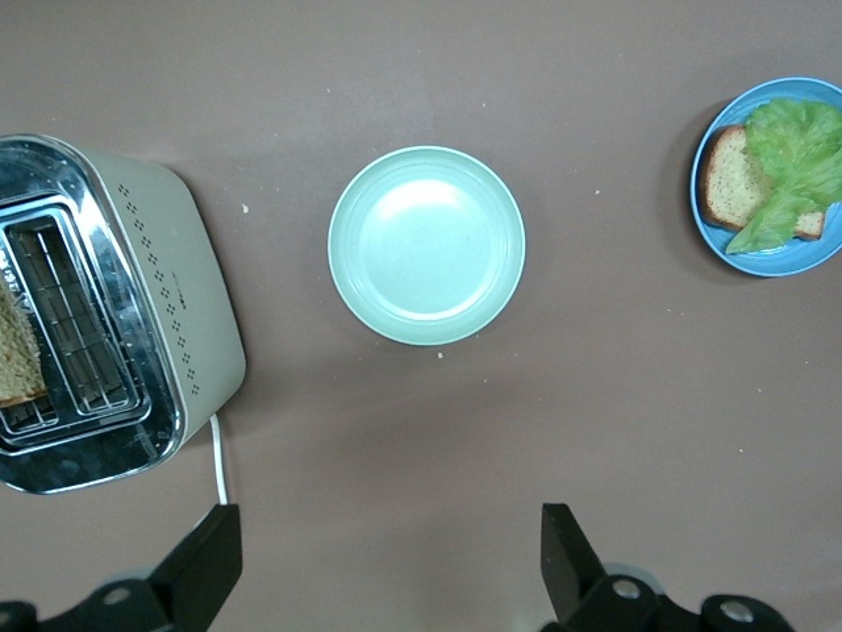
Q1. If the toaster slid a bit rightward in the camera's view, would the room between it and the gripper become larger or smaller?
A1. smaller

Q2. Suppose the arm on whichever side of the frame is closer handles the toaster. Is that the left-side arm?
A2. yes

